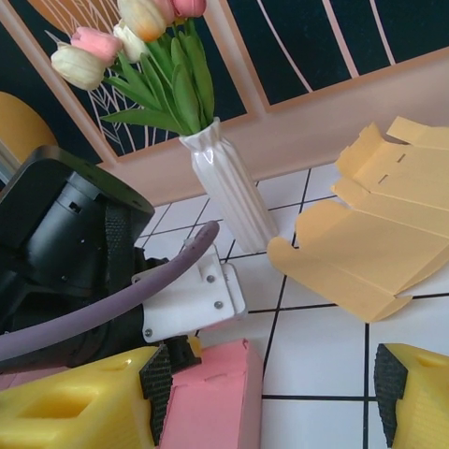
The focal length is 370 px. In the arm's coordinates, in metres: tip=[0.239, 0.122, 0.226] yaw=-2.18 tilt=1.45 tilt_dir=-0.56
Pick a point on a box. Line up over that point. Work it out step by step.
Box: at (212, 394)
Going straight down, the gripper lands: below the picture
Offset right in the picture ≈ -0.151 m
Offset up in the picture ≈ 0.151 m
Picture right, in the arm's axes = (cos(yaw), sin(yaw)) = (cos(-2.18), sin(-2.18)) = (-0.572, -0.820)
Picture up, in the arm's axes = (-sin(yaw), cos(yaw)) = (0.820, -0.572)
Move = offset right * picture right + offset up * picture up = -0.151 * (-0.572, -0.820) + 0.151 * (0.820, -0.572) = (0.210, 0.037) m
Target = tip + move = (0.239, 0.122) + (0.210, 0.037) = (0.449, 0.159) m
Distance to move = sqrt(0.210^2 + 0.037^2) = 0.213 m
Lined up before the move (within 0.02 m)? 0.213 >= 0.02, so no
